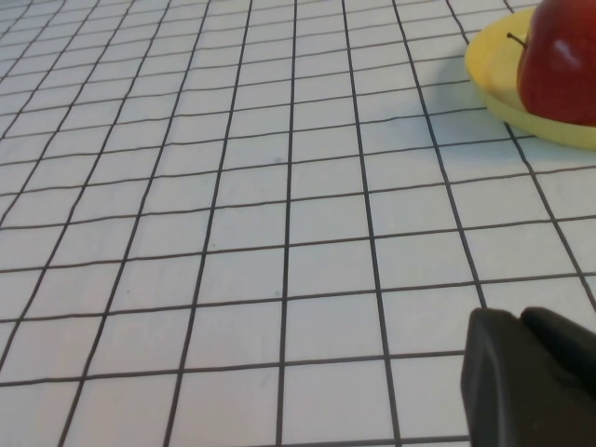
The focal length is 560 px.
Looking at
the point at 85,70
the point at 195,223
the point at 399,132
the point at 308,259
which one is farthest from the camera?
the point at 85,70

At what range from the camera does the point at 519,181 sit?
336mm

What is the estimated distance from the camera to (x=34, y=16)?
26.55 inches

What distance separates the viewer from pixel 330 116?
1.373ft

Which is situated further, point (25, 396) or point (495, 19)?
point (495, 19)

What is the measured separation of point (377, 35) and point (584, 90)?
21.8 centimetres

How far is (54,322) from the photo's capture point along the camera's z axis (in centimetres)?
30.7

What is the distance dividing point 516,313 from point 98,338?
208 mm

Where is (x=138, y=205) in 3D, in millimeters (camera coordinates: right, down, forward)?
(-103, -20, 372)

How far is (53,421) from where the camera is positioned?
0.262 metres

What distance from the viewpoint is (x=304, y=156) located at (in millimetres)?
386

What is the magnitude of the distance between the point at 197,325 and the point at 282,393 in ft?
0.204

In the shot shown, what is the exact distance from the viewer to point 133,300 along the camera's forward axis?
31.0cm

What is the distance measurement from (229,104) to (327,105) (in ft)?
0.264

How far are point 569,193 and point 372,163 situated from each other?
4.59 inches

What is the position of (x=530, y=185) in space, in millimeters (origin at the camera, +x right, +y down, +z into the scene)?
(137, -29, 332)

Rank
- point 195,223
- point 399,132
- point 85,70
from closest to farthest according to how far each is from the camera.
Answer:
point 195,223, point 399,132, point 85,70

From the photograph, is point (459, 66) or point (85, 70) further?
point (85, 70)

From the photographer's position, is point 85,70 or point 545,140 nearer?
point 545,140

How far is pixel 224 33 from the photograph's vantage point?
0.559m

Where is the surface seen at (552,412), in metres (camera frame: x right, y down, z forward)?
(0.035, 0.024, 0.077)

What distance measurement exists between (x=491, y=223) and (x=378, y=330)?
0.095 metres

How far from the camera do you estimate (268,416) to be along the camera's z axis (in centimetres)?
24.8
